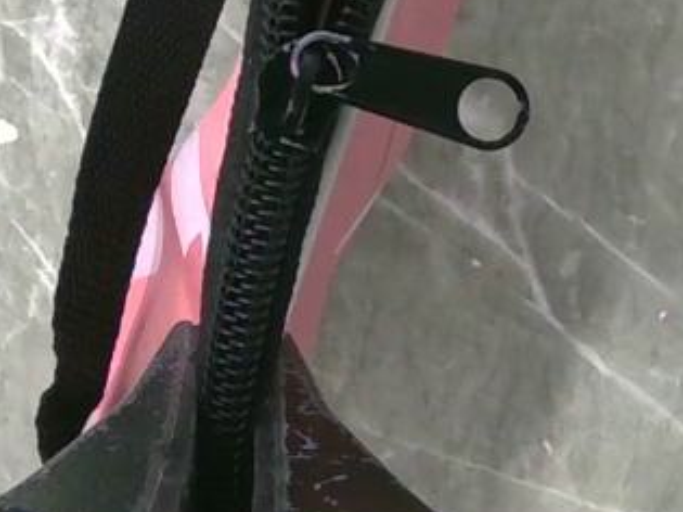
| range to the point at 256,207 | 10.8 cm |
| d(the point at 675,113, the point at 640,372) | 7.8 cm |
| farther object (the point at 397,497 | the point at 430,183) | The point at 430,183 |
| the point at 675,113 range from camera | 27.6 cm |
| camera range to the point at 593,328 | 29.4 cm |
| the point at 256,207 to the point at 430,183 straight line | 20.1 cm |
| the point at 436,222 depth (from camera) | 30.6 cm |
